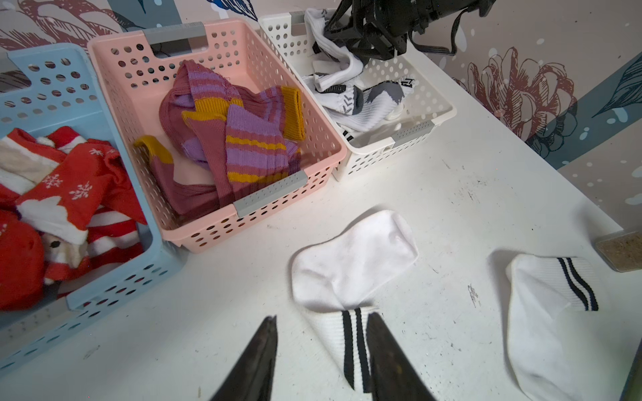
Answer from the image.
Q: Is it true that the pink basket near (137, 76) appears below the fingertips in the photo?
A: No.
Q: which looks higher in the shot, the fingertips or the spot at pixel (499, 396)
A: The fingertips.
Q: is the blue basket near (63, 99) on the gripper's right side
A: No.
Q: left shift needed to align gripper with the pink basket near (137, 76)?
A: Yes.
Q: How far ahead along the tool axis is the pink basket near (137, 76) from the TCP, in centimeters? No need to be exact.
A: Roughly 31 cm.
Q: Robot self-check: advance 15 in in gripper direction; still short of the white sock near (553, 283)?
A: No.
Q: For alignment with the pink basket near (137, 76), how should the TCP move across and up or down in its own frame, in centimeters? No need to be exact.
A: Left 27 cm and up 9 cm.
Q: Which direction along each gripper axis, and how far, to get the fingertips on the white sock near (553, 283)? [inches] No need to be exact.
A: Right 13 in, down 6 in and forward 7 in.
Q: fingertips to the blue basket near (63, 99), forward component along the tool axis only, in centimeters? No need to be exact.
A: Roughly 26 cm.
